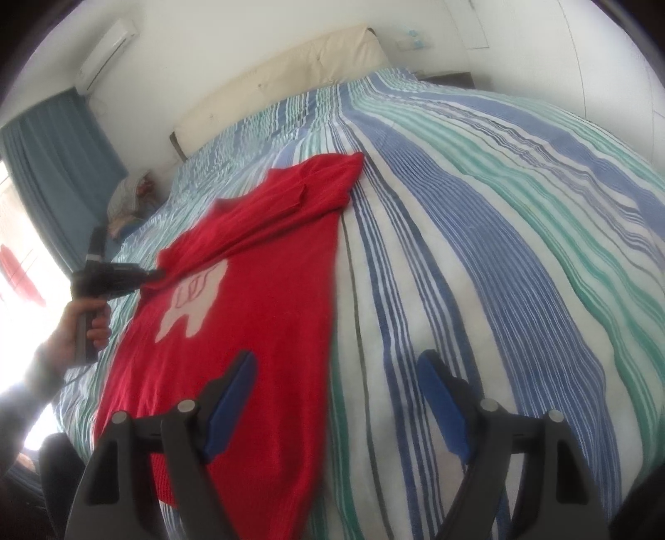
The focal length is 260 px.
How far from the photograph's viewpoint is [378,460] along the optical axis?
9.8cm

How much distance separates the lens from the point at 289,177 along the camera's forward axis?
1.188ft

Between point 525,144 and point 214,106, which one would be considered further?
point 214,106

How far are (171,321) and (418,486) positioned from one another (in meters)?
0.29

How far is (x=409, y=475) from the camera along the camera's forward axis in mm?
89

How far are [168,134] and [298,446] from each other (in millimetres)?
2379

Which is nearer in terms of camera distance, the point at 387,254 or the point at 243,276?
the point at 387,254

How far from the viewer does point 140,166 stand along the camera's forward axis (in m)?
1.70

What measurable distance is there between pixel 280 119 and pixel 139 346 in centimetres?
137.4

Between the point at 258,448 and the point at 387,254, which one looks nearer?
the point at 258,448

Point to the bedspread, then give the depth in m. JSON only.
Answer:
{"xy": [498, 249], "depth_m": 0.140}

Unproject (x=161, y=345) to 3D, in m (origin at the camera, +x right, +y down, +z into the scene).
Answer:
(-0.191, 0.064, 0.232)

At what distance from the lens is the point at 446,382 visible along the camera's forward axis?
8.2 cm

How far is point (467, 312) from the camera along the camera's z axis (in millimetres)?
124

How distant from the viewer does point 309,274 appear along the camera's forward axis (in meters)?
0.20

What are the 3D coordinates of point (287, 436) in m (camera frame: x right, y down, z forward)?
(-0.025, 0.080, 0.119)

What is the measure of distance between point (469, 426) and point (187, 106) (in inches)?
89.24

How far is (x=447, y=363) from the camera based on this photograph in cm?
11.3
